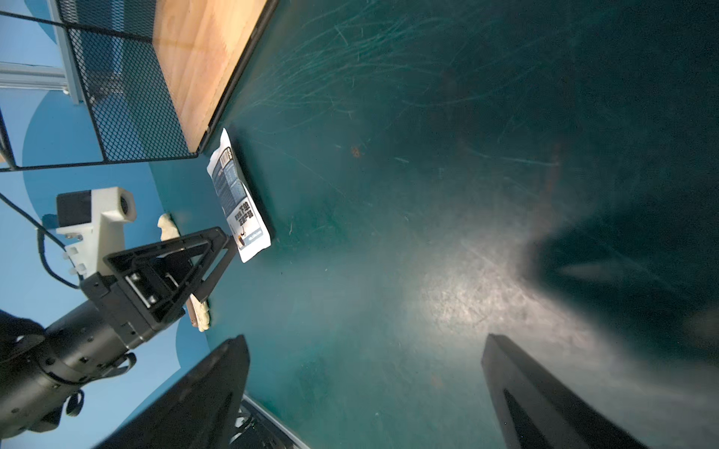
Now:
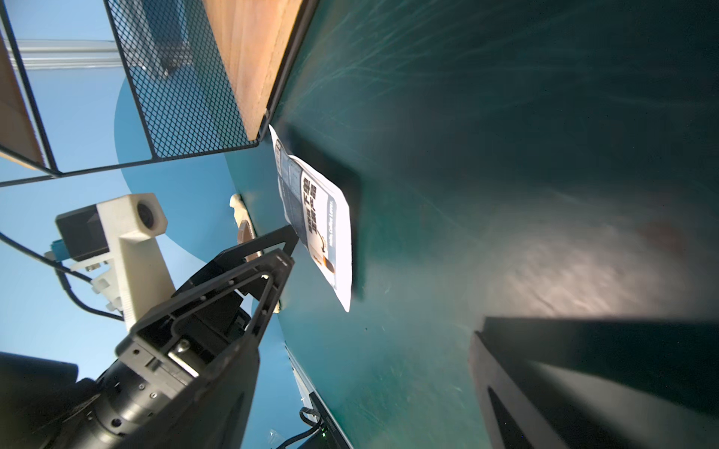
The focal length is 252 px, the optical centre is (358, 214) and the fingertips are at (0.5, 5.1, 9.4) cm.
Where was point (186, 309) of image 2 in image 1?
[145, 252]
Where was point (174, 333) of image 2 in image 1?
[133, 265]
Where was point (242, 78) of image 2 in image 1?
[189, 105]
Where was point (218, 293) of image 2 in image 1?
[171, 247]
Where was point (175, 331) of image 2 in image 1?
[134, 264]
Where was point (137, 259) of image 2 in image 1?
[108, 233]
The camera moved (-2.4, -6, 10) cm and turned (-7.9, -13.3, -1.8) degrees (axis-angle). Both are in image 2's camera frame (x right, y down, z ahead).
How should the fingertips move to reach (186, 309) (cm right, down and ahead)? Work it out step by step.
In image 1: (145, 252)
Lens distortion: small
With the camera's turn undone = (145, 252) rotated by (7.9, 13.3, 1.8) degrees = (231, 209)
Shift in y = 209 − 309 = -100 px
Pixels from centre = 209 − 214 = -5 px
Depth = (focal length × move down − pixels from centre × move ahead) / shift = (252 × (-6) − (-5) × 10) / (-100) = (-1512 − (-50)) / (-100) = -1462 / (-100) = 14.6 cm
Right of the camera ≈ -10.0 cm
Down from the camera ≈ 5.2 cm
From the fingertips = (right, down, depth) − fingertips = (-10.0, 5.2, 14.6) − (0.5, 5.1, 9.4) = (-10.5, 0.1, 5.2) cm
Between the fingers? no
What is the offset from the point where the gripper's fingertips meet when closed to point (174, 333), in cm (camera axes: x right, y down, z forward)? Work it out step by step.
In image 1: (133, 265)
Lens distortion: small
With the camera's turn undone = (133, 265) rotated by (7.9, 13.3, 1.8) degrees = (223, 219)
Shift in y = 219 − 333 = -114 px
Pixels from centre = 219 − 214 = 5 px
Depth = (focal length × move down − pixels from centre × move ahead) / shift = (252 × (-6) − 5 × 10) / (-114) = (-1512 − 50) / (-114) = -1562 / (-114) = 13.7 cm
Right of the camera ≈ -10.0 cm
Down from the camera ≈ 6.1 cm
From the fingertips = (right, down, depth) − fingertips = (-10.0, 6.1, 13.7) − (0.5, 5.1, 9.4) = (-10.5, 1.0, 4.3) cm
Between the fingers? no
